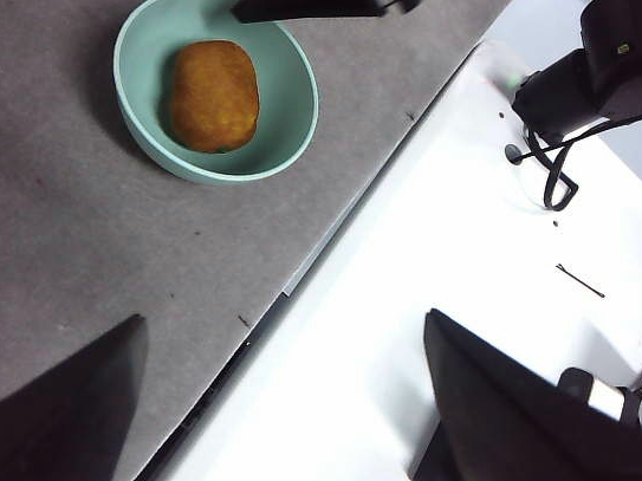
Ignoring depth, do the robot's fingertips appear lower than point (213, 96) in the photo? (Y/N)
Y
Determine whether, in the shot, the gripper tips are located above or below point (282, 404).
above
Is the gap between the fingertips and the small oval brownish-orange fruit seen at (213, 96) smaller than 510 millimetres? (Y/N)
Y
